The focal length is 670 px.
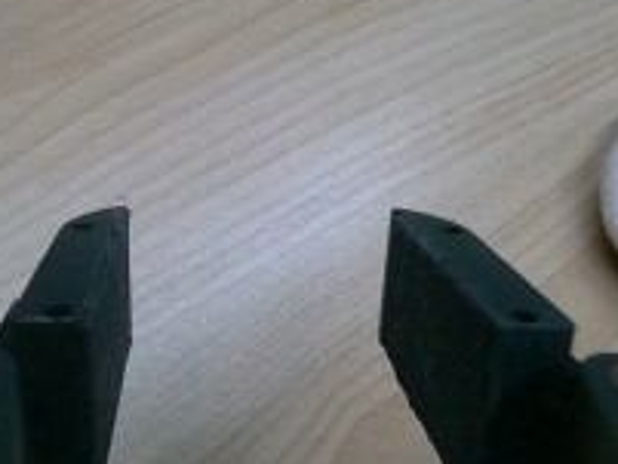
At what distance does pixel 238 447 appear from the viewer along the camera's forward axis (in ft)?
0.454

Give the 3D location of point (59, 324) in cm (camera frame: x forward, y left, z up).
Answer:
(6.9, 2.7, -1.0)

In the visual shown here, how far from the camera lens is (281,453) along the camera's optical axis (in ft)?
0.460

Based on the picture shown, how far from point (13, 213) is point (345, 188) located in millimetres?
86

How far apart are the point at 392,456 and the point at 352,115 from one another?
0.095 m

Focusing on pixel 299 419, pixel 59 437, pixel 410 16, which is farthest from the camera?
pixel 410 16

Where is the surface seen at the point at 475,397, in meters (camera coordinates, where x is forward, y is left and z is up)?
(0.080, -0.018, -0.019)

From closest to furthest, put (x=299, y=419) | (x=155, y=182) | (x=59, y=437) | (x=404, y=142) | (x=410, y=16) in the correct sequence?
(x=59, y=437) → (x=299, y=419) → (x=155, y=182) → (x=404, y=142) → (x=410, y=16)

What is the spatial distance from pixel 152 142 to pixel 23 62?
0.154 feet

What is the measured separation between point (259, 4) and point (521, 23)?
0.087 metres

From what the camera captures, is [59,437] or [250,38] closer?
[59,437]

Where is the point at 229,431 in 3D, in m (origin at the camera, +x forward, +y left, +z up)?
(0.140, 0.017, -0.042)

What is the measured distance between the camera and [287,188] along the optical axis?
0.177m

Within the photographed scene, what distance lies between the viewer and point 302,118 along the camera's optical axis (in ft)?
0.627

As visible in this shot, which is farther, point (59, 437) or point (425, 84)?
point (425, 84)

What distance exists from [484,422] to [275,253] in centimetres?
9.2

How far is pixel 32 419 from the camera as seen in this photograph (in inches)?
2.83

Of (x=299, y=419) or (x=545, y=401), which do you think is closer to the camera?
(x=545, y=401)

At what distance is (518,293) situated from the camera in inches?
3.25

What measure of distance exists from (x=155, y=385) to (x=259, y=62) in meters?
0.104

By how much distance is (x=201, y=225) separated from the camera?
0.165 metres

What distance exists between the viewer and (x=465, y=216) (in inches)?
7.25

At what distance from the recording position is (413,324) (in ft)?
0.321
